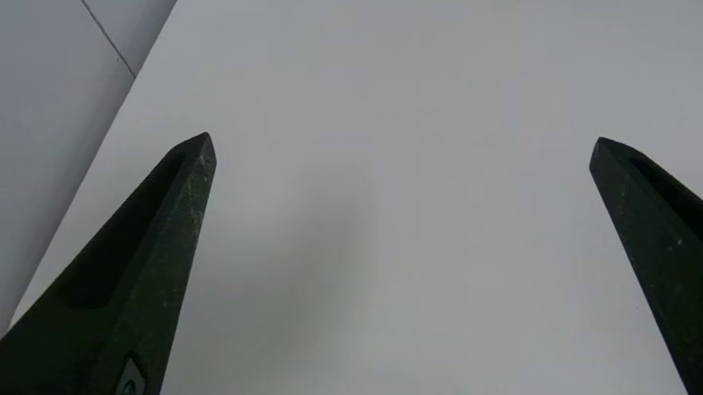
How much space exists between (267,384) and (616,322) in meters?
0.18

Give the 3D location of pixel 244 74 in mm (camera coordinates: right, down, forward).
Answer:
(-72, -83, 340)

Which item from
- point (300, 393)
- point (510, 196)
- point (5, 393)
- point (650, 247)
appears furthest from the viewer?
point (510, 196)

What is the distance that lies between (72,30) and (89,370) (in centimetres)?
28.7

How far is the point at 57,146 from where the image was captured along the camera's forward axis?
11.95 inches

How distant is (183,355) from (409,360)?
11.6 centimetres

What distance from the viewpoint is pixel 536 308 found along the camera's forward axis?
268 millimetres

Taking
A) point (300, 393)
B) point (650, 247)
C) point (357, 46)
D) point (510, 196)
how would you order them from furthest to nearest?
point (357, 46) → point (510, 196) → point (300, 393) → point (650, 247)

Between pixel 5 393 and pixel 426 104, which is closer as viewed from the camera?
pixel 5 393

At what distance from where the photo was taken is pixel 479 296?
0.894 ft

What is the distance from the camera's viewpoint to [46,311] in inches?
2.94

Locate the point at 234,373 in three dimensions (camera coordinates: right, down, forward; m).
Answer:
(-0.059, 0.088, 0.264)

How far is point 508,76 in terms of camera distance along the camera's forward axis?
0.33 metres

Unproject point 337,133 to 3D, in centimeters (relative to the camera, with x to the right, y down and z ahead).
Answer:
(-0.8, -4.0, 31.8)

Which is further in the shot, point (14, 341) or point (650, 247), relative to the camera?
point (650, 247)

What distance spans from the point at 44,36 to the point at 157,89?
7.6cm

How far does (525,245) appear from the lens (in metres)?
0.28

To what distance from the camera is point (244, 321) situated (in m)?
0.27

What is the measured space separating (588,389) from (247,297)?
18.0 cm

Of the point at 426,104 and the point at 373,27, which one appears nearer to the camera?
the point at 426,104

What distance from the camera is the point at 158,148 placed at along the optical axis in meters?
0.32

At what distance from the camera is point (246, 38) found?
0.35 metres

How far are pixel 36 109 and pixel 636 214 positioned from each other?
29.8 centimetres
